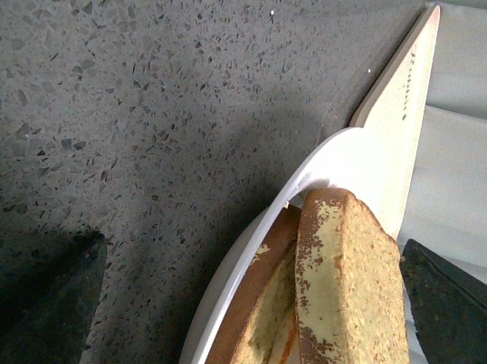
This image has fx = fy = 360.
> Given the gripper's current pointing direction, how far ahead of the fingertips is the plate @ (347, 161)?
Looks like 3.0 inches.
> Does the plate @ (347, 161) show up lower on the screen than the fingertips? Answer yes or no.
No.
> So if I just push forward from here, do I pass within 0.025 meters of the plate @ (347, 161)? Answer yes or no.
No
